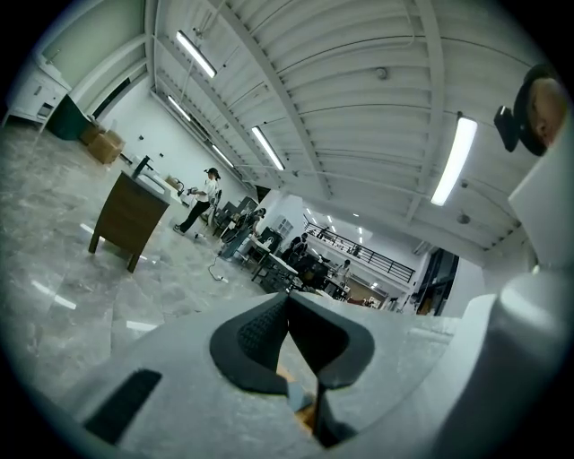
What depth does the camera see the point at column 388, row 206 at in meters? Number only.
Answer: 2.37
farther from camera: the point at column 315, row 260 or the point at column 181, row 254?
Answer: point at column 315, row 260
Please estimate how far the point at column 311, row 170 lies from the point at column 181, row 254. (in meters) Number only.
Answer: 3.01
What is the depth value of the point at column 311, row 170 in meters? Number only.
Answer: 2.92
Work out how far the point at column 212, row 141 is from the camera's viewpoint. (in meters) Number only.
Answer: 3.92
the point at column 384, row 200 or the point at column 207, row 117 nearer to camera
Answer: point at column 384, row 200
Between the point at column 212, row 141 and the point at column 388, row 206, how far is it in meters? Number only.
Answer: 5.55
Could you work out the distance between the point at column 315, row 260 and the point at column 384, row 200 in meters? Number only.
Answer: 2.27
